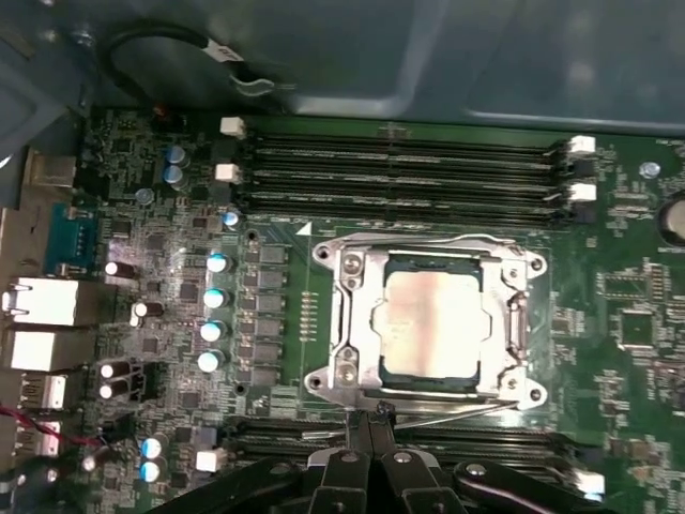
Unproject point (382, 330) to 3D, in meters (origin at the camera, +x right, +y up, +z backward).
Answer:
(0.017, -0.028, -0.178)

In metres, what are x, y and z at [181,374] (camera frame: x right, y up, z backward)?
(-0.069, -0.048, -0.182)

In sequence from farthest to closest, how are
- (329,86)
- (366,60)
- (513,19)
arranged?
(329,86) → (366,60) → (513,19)

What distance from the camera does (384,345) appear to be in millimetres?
177

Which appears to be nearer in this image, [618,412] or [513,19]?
[513,19]

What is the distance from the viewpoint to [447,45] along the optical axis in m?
0.14

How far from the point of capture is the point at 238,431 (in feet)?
0.57

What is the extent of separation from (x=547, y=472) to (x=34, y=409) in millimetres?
209

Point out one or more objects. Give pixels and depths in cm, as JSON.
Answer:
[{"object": "cpu", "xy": [429, 323], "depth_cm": 17.7}, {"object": "green motherboard", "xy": [632, 268], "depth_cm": 18.8}]

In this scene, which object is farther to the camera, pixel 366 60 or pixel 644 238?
pixel 644 238

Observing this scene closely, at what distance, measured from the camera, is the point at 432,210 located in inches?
7.41

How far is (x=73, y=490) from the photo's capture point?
177mm

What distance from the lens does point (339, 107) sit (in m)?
0.19

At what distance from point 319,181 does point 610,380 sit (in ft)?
0.51

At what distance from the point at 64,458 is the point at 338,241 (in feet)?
0.47

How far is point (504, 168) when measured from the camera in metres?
0.19

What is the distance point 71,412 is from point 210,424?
2.23 inches

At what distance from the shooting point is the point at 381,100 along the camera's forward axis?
0.18m
